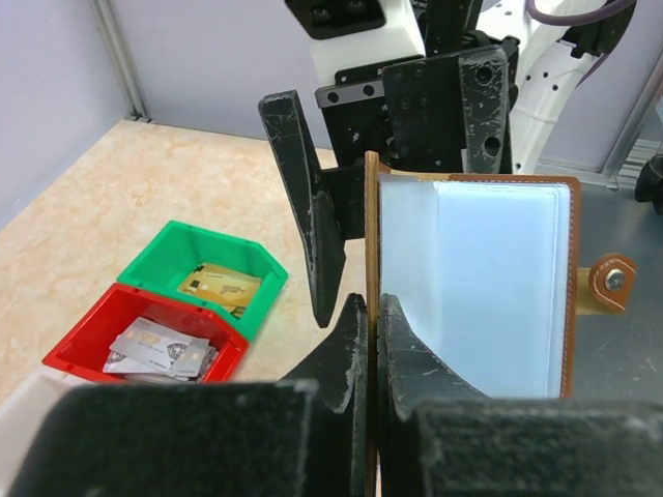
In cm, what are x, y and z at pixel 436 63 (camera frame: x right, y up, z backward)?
(5.1, 9.0, -21.2)

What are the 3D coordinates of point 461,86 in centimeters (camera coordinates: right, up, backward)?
(6.5, 8.0, -21.6)

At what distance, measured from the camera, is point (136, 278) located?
0.606 m

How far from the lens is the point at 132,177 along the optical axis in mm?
859

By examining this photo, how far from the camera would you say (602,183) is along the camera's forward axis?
0.827m

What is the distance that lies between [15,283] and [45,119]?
31.2 cm

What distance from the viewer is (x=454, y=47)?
27.7 cm

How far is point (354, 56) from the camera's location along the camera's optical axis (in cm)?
23.4

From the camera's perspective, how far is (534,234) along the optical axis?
179mm

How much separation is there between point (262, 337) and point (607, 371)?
46.4 centimetres

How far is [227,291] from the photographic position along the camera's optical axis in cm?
65.0

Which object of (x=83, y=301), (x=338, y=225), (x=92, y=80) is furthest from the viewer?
(x=92, y=80)

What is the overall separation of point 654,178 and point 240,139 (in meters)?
0.791

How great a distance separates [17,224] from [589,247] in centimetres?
94.9

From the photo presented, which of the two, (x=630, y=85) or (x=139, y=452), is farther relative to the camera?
(x=630, y=85)

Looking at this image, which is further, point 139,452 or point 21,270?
point 21,270

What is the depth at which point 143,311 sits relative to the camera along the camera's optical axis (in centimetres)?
59.5
